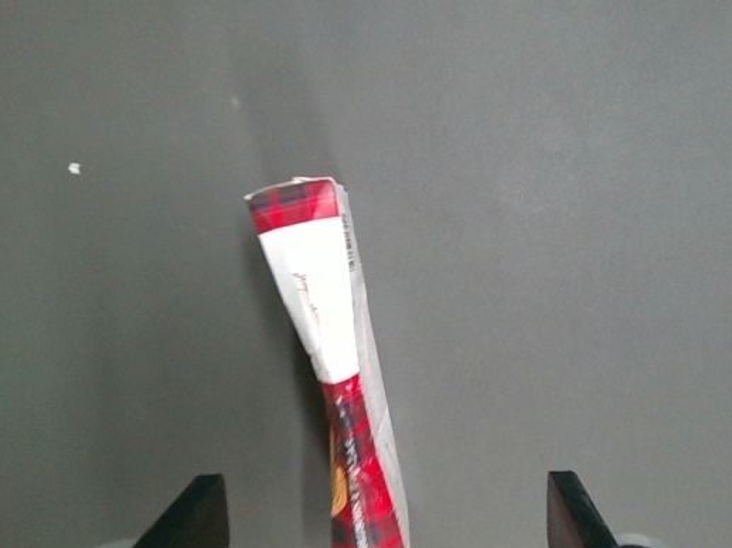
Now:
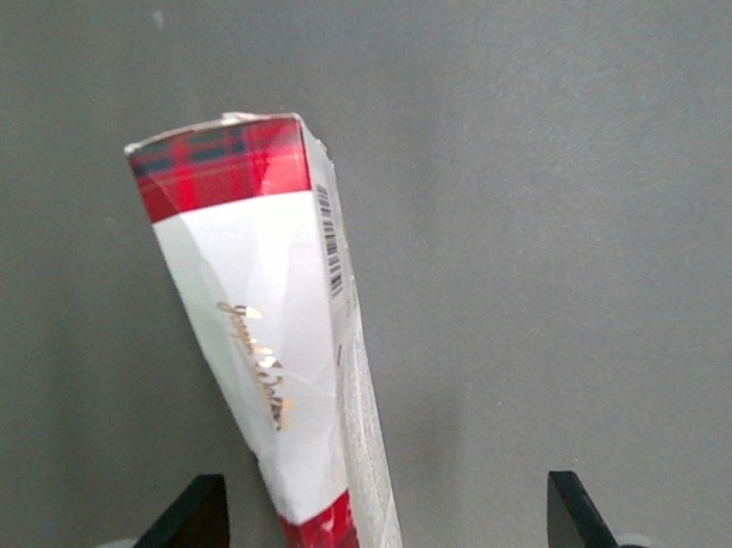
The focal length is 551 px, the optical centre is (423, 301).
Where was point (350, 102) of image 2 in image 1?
[357, 153]
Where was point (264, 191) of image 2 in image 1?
[315, 217]
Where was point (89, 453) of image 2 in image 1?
[189, 383]
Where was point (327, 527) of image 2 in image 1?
[348, 389]
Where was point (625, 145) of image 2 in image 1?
[537, 177]
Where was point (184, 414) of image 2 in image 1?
[251, 356]
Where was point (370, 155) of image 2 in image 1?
[370, 186]
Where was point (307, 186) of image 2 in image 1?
[337, 214]
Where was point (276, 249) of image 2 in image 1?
[322, 247]
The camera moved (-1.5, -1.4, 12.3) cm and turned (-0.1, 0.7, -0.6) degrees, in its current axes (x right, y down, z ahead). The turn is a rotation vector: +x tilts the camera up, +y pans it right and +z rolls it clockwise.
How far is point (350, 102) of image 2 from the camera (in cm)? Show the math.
In image 1: (357, 153)
Lens distortion: small
With the camera's turn undone = (357, 153) rotated by (0.1, -0.7, 0.6) degrees = (352, 151)
Shift in y = 151 − 102 = 49 px
Pixels from centre = 151 − 301 = -150 px
Depth = (focal length × move down − pixels from centre × move ahead) / shift = (551 × (-1.4) − (-150) × 12.3) / 49 = (-771.4 − (-1845)) / 49 = 1073.6 / 49 = 21.9 cm
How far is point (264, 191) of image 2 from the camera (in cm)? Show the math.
In image 1: (315, 217)
Lens distortion: small
With the camera's turn undone = (315, 217) rotated by (0.1, -0.7, 0.6) degrees = (309, 215)
Shift in x = 309 − 264 = 45 px
Pixels from centre = 309 − 423 = -114 px
Depth = (focal length × move right − pixels from centre × move ahead) / shift = (551 × (-1.5) − (-114) × 12.3) / 45 = (-826.5 − (-1402.2)) / 45 = 575.7 / 45 = 12.8 cm
